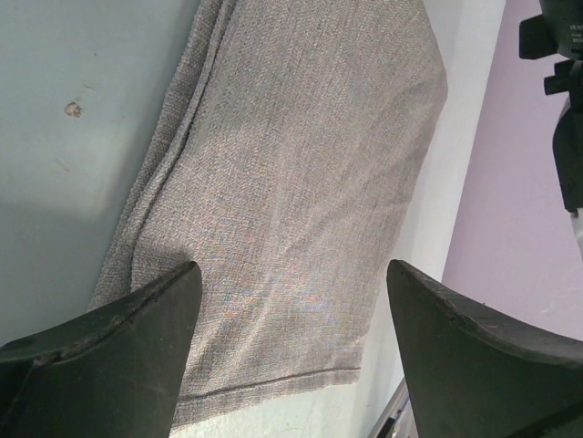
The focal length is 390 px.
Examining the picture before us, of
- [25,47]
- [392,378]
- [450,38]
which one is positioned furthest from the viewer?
[392,378]

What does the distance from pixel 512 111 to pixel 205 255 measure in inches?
22.84

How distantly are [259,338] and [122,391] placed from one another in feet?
0.40

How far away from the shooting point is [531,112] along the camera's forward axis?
1.848 ft

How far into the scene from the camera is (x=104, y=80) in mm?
105

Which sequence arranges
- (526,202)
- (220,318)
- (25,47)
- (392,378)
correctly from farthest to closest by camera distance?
(526,202), (392,378), (220,318), (25,47)

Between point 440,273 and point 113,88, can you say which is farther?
point 440,273

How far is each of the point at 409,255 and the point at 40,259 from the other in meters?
0.39

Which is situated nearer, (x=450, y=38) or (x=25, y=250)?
(x=25, y=250)

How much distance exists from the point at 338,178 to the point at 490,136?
18.56 inches

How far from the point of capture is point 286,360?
242 millimetres

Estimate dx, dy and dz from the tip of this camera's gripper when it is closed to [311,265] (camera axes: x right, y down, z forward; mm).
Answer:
(13, 10, 85)

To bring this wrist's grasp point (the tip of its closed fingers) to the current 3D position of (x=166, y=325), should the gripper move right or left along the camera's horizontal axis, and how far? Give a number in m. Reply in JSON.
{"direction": "left", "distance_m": 0.037}

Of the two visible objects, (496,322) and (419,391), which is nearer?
(496,322)

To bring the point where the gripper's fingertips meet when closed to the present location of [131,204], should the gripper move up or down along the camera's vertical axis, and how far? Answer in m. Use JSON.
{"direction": "up", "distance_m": 0.023}

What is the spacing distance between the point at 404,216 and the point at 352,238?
116 millimetres

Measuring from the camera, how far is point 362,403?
1.460ft

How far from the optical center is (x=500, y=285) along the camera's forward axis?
667 mm

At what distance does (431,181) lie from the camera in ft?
1.41

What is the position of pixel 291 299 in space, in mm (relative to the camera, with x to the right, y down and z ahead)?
(0, 46, 225)

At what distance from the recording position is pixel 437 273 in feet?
2.02

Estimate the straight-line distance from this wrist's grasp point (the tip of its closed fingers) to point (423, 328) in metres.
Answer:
0.06

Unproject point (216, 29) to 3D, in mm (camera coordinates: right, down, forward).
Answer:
(-25, -64, 132)

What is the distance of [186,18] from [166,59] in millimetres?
15

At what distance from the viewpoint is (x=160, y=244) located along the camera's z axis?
137 mm

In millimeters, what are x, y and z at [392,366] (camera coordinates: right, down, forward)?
(137, 200, 530)

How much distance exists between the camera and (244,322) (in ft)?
0.62
